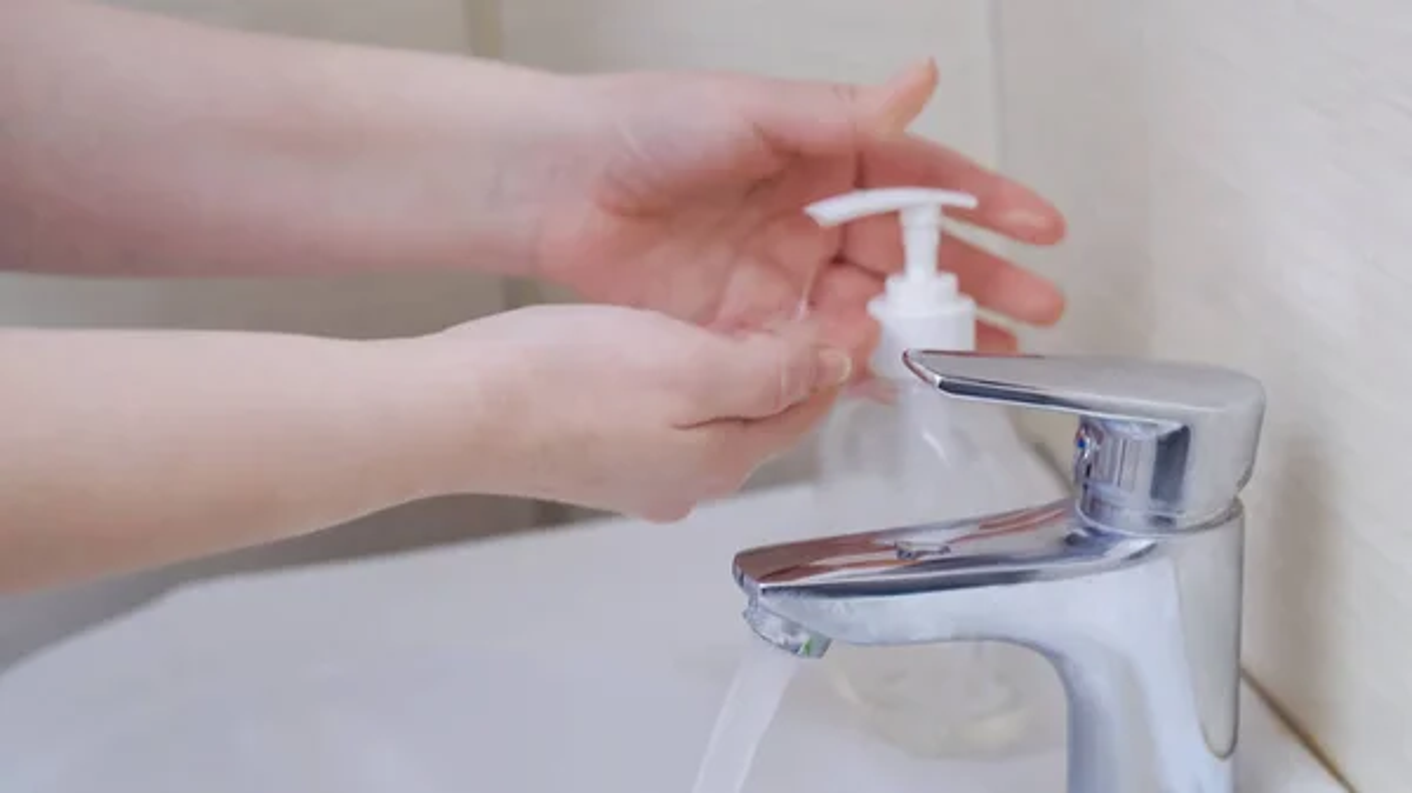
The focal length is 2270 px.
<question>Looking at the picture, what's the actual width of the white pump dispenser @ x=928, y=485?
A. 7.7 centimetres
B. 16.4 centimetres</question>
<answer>A</answer>
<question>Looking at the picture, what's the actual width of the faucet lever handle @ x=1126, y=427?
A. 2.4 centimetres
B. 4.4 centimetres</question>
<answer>B</answer>
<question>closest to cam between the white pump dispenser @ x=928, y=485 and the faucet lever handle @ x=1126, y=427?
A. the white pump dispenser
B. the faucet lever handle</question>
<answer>B</answer>
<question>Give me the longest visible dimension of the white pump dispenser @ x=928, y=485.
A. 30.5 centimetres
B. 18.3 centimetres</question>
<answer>B</answer>
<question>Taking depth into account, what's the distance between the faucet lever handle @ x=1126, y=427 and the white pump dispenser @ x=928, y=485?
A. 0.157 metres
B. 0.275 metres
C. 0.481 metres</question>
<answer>A</answer>
